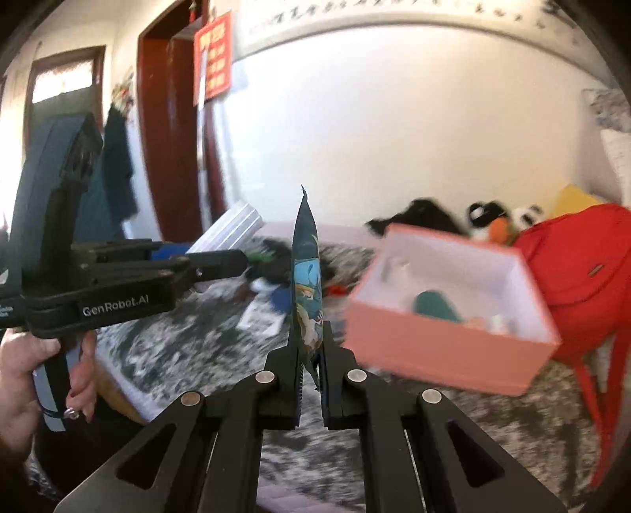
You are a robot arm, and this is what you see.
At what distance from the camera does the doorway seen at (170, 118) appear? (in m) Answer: It's roughly 1.390 metres from the lens.
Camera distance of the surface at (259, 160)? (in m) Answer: That's 1.041 metres.
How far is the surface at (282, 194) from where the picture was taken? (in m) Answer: 1.073 metres from the camera.
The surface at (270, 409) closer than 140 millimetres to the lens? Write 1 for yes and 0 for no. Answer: 1
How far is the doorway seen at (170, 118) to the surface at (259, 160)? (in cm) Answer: About 114.1 centimetres apart.
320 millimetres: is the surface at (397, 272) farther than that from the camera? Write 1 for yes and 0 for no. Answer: 1
